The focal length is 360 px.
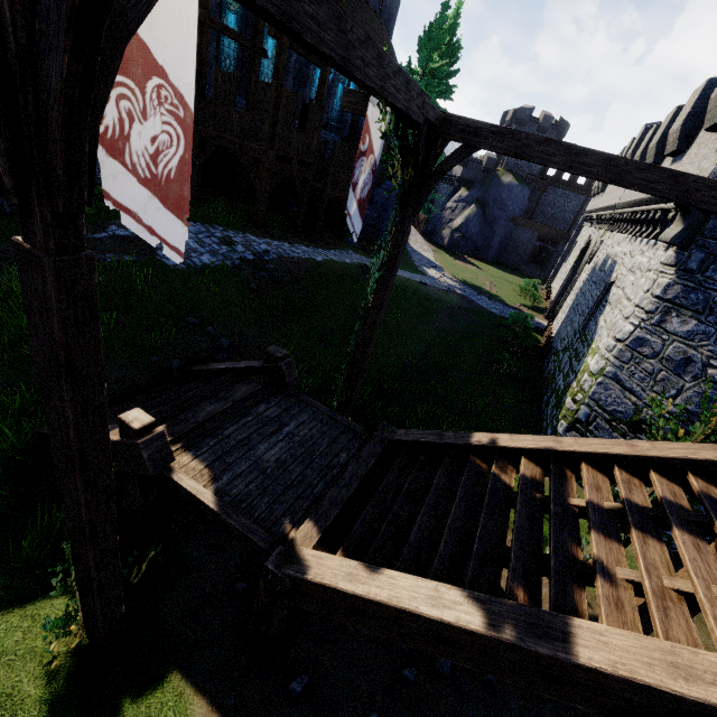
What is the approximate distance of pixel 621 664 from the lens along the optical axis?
104 inches

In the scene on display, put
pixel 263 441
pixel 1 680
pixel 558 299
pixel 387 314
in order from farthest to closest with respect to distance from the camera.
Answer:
pixel 558 299 > pixel 387 314 > pixel 263 441 > pixel 1 680

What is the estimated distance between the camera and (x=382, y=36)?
1174 inches

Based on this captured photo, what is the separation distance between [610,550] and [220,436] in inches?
212

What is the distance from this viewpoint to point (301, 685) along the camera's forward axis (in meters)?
4.68

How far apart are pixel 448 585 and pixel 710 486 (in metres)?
3.58

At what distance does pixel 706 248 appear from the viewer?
880 cm

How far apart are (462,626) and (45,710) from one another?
420 centimetres

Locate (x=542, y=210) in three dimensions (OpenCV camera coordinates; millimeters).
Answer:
(25510, -20548, 49625)

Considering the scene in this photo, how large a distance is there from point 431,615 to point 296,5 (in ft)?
16.6

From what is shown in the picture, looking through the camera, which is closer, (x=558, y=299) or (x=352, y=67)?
(x=352, y=67)

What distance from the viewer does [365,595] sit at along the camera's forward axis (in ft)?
11.9

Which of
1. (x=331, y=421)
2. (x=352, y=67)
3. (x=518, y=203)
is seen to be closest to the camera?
(x=352, y=67)

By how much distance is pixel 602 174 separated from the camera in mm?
5227

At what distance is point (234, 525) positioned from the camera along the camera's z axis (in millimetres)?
4605

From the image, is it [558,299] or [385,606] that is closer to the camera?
[385,606]

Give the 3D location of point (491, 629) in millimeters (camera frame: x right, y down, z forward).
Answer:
(1136, 2314, 3066)

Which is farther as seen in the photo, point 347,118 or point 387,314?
point 347,118

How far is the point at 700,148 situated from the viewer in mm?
9781

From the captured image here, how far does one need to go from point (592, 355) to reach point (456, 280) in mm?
21182

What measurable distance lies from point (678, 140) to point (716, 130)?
2999 mm

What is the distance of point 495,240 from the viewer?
4588 cm

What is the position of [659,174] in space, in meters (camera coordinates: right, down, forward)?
(4.16, -2.55, 4.95)
